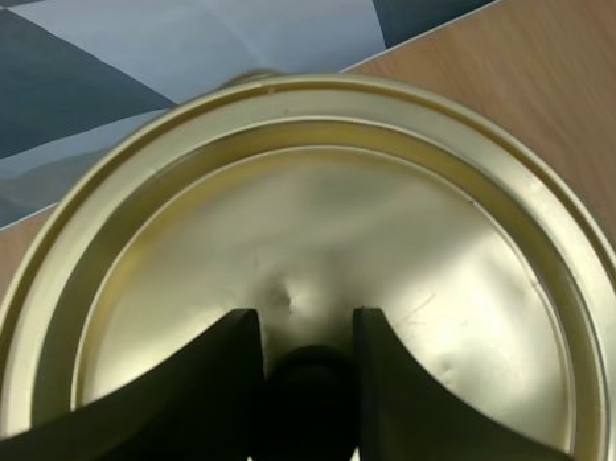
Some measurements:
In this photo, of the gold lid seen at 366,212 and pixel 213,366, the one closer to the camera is pixel 213,366.
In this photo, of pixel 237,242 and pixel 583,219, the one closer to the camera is pixel 583,219.
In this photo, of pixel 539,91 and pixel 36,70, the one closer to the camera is pixel 539,91.
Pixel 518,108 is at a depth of 249 mm.
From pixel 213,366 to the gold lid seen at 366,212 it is 76 mm.
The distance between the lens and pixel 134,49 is 281 mm.
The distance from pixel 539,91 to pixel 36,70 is 274 mm.
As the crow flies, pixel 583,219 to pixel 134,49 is 243 mm.
